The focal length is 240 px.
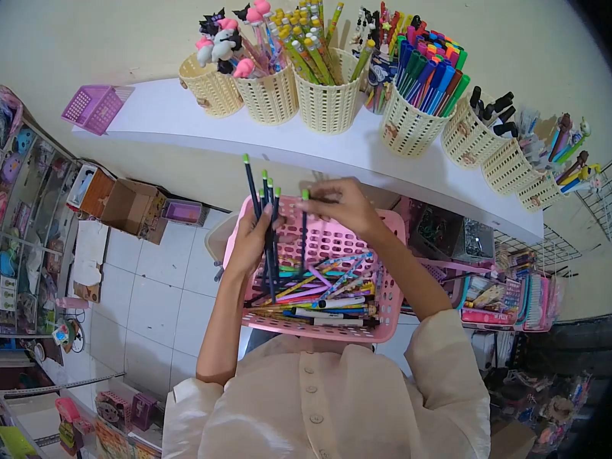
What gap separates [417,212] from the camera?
56.0 centimetres

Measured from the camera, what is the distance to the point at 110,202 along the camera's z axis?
3.746 ft

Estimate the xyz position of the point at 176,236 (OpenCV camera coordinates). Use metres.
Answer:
(-0.823, 0.052, 1.344)

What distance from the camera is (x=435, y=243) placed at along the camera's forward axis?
517 millimetres

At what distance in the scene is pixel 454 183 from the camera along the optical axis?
298 millimetres

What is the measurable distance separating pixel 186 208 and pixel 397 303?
133.7 cm

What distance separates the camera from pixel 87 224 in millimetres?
1230

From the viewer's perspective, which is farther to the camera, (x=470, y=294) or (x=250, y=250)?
(x=470, y=294)

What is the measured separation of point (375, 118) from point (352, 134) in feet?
0.18

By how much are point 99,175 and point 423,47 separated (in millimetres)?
2006

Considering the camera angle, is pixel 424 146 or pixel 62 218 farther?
pixel 62 218

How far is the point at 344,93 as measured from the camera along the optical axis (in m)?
0.24

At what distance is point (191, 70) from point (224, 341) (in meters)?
0.42

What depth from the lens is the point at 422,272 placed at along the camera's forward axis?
0.30 m

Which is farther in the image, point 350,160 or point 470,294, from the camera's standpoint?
point 470,294

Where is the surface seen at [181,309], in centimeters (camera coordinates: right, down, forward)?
(-72.7, 48.7, 120.4)

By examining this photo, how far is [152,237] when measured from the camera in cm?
122.3

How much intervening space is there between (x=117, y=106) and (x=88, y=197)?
148.1 centimetres

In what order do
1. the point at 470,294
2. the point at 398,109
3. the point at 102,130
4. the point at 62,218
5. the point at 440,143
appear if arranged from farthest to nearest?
the point at 62,218 > the point at 470,294 > the point at 102,130 > the point at 440,143 > the point at 398,109

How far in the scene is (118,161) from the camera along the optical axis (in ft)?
4.04

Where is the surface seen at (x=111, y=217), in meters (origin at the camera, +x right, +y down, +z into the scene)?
(-1.288, -0.076, 1.173)

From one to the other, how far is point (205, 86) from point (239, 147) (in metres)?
0.11

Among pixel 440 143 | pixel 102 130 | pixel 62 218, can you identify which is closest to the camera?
pixel 440 143
